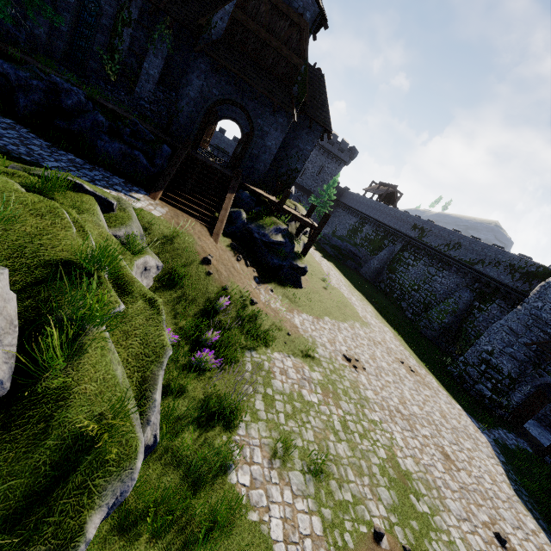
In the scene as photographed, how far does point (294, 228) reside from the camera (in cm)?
2084

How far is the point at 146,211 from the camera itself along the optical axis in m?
10.1

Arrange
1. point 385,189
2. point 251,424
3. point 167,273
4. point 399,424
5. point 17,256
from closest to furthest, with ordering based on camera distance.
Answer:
1. point 17,256
2. point 251,424
3. point 167,273
4. point 399,424
5. point 385,189

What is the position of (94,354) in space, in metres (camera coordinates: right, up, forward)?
(-2.73, -1.19, 4.16)

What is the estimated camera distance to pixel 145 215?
969 centimetres

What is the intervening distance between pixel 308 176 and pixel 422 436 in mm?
49579

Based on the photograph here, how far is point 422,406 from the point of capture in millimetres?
12742

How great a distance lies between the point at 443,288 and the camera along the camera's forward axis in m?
28.9

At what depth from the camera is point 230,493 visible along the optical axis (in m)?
5.27

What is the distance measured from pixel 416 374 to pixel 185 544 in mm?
15153

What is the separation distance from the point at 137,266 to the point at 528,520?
50.7 ft

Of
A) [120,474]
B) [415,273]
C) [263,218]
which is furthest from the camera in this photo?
[415,273]

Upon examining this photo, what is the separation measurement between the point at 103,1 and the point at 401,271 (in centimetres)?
3569

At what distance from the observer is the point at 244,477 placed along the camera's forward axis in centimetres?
567

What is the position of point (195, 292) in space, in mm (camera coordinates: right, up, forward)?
(-2826, -589, 9672)

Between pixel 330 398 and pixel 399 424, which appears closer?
pixel 330 398

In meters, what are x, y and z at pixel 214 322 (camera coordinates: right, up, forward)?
(-2.11, -1.63, 9.59)

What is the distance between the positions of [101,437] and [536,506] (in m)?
16.4

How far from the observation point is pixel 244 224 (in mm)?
14180

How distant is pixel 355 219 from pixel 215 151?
29130 millimetres

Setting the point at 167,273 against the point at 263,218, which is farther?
the point at 263,218

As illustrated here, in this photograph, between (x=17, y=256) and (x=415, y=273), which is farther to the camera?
(x=415, y=273)

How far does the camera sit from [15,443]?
319 cm
